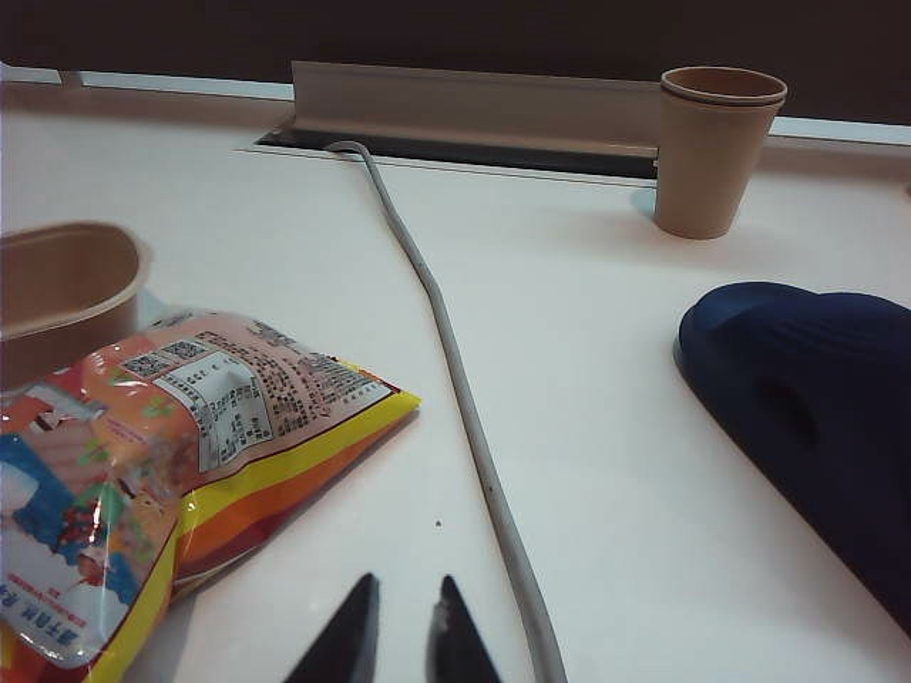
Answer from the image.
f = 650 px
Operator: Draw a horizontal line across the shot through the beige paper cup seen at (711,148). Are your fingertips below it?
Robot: yes
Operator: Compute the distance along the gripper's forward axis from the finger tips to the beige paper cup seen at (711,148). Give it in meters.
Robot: approx. 0.356 m
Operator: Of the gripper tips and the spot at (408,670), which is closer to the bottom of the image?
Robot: the spot at (408,670)
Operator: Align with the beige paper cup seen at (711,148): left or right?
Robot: right
